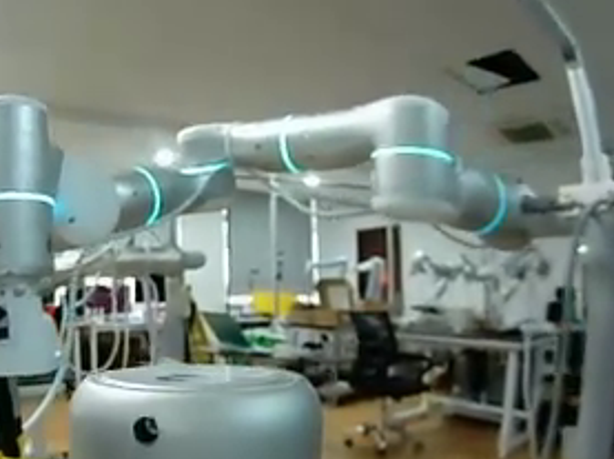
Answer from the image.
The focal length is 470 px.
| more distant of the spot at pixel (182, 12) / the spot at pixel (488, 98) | The spot at pixel (488, 98). |
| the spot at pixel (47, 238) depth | 0.41 m. |
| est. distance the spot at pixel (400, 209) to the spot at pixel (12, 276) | 0.51 m. |
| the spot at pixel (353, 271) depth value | 5.21 m. |
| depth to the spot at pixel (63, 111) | 3.58 m. |
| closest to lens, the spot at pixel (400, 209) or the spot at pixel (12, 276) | The spot at pixel (12, 276). |
